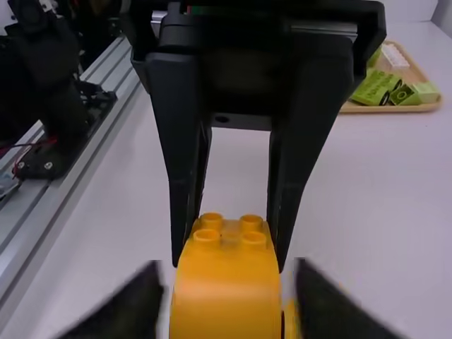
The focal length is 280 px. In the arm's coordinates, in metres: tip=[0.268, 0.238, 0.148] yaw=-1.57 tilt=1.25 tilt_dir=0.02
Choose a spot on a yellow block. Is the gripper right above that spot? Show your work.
Yellow block: pixel (227, 298)
Spot straight below the gripper: (228, 274)
Gap right in the image ≈ 0.000 m
Gap up in the image ≈ -0.011 m
Image right, in the arm's axes = (cos(yaw), sin(yaw)) = (cos(-1.57), sin(-1.57)) = (0.001, -1.000)
Image up, in the arm's axes = (-sin(yaw), cos(yaw)) = (1.000, 0.001)
Move = gap right * image right + gap up * image up = 0.000 * (0.001, -1.000) + (-0.011) * (1.000, 0.001) = (-0.011, 0.000) m
Target = tip + move = (0.268, 0.238) + (-0.011, 0.000) = (0.257, 0.238) m
Distance to move = sqrt((-0.011)^2 + 0.000^2) = 0.011 m
Lined up (within 0.02 m)? 0.011 < 0.02, so yes
